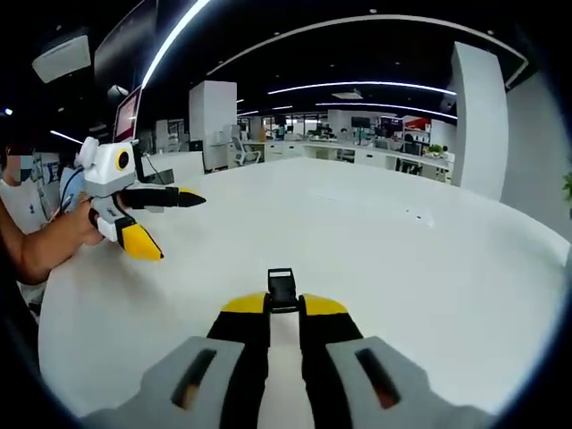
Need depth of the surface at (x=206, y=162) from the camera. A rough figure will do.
~4.3 m

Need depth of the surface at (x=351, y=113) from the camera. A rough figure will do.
~4.5 m

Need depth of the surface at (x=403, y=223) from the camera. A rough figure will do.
~0.3 m

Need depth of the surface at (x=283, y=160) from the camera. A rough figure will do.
~1.0 m

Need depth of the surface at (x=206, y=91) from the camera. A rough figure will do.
~3.7 m

